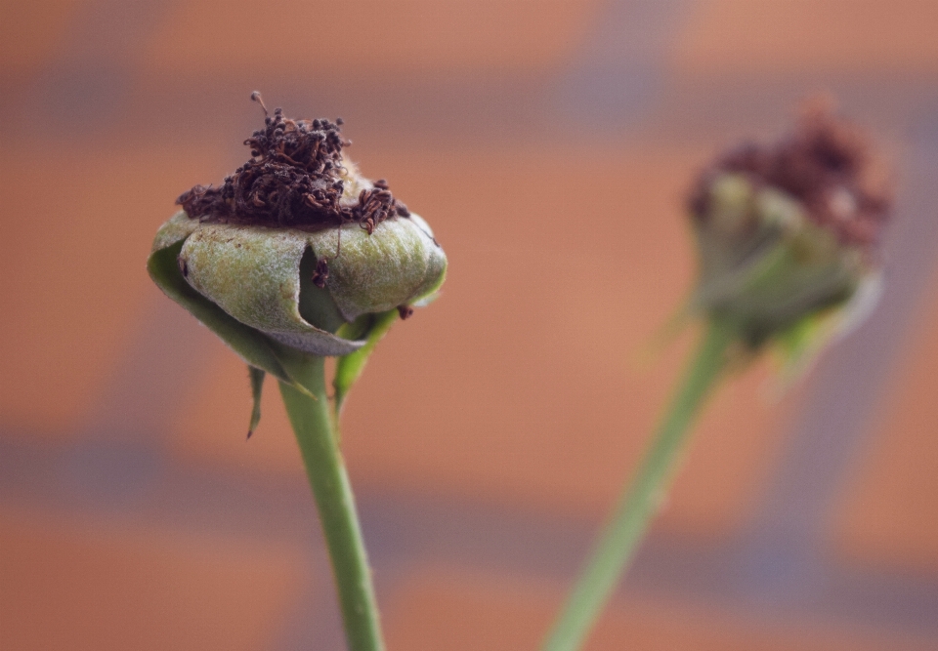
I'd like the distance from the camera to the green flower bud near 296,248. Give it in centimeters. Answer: Roughly 8.4 cm.
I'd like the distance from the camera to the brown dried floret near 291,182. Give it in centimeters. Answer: Roughly 8.4 cm.
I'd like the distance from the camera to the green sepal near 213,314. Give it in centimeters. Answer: Roughly 8.8 cm.
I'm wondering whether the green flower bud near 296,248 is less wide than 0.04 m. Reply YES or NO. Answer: YES
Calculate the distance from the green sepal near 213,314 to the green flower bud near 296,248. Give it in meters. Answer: About 0.008 m apart.
